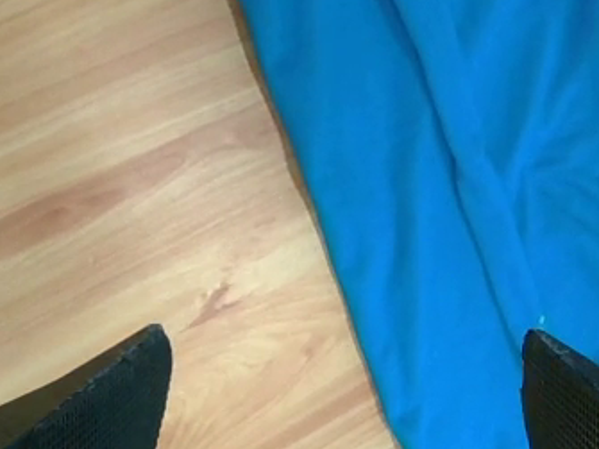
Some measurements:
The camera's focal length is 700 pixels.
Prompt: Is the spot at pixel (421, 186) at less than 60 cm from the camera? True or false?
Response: True

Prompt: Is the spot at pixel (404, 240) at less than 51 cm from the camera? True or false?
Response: True

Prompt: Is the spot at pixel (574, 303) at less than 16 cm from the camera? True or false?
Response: False

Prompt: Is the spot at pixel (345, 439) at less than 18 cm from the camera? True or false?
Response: False

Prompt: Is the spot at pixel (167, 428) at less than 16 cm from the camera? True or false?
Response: False

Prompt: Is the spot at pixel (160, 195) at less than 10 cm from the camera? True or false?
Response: False

